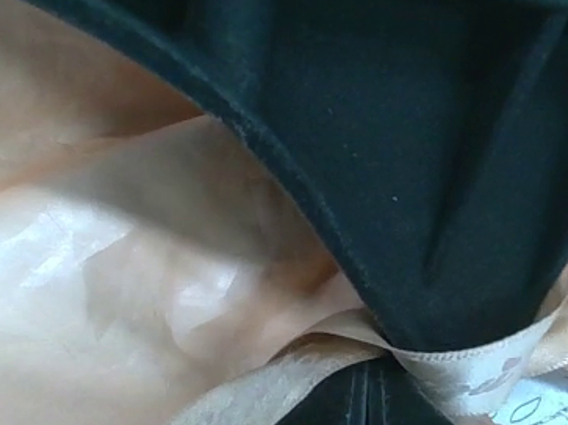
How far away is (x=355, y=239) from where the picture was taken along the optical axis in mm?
102

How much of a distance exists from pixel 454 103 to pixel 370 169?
15 mm

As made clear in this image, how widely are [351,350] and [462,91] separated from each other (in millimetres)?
53

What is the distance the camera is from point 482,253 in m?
0.107

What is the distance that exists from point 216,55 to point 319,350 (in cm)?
6.3

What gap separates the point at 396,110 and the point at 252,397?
0.057m

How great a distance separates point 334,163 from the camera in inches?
3.79

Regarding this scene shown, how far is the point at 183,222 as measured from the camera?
0.143 meters

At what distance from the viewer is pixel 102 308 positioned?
0.448 ft

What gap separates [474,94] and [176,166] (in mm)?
69

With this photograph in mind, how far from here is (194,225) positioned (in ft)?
0.472

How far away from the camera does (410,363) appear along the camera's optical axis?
0.368 feet

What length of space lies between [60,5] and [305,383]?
2.73 inches

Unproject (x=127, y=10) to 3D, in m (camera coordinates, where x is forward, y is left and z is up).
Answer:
(0.077, 0.016, 0.022)

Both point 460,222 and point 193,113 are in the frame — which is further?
point 193,113

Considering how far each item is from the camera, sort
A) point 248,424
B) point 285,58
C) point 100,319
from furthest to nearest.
1. point 100,319
2. point 248,424
3. point 285,58

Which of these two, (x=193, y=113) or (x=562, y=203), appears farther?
(x=193, y=113)

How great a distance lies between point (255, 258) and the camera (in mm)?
147

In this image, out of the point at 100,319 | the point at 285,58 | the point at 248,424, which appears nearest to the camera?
the point at 285,58

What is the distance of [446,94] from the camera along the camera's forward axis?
94 millimetres

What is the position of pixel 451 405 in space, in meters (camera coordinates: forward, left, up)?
(0.118, -0.031, -0.035)

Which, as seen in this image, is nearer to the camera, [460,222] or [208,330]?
[460,222]

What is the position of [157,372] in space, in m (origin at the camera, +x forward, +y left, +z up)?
(0.141, 0.026, -0.033)
